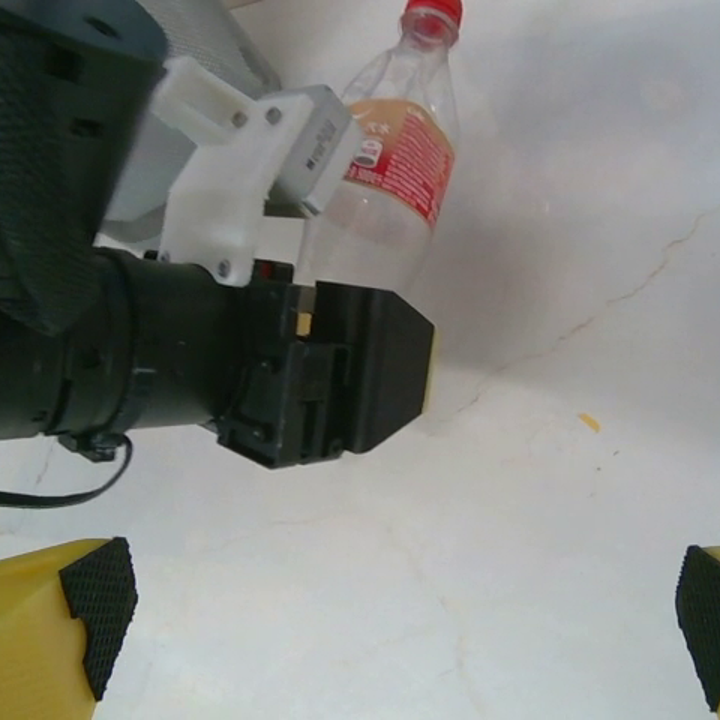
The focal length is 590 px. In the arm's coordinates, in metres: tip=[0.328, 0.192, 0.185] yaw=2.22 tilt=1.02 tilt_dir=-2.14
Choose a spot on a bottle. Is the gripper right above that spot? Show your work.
Bottle: pixel (368, 240)
Spot straight below the gripper: (620, 620)
Gap right in the image ≈ -0.068 m
Gap up in the image ≈ 0.149 m
Image right, in the arm's axes = (cos(yaw), sin(yaw)) = (cos(2.22), sin(2.22)) = (-0.605, 0.797)
Image up, in the arm's axes = (-sin(yaw), cos(yaw)) = (-0.797, -0.605)
Move = gap right * image right + gap up * image up = -0.068 * (-0.605, 0.797) + 0.149 * (-0.797, -0.605) = (-0.078, -0.144) m
New position = tip + move = (0.328, 0.192) + (-0.078, -0.144) = (0.250, 0.048) m
Distance to move = sqrt((-0.078)^2 + (-0.144)^2) = 0.164 m
Lined up (within 0.02 m)? 0.164 >= 0.02, so no
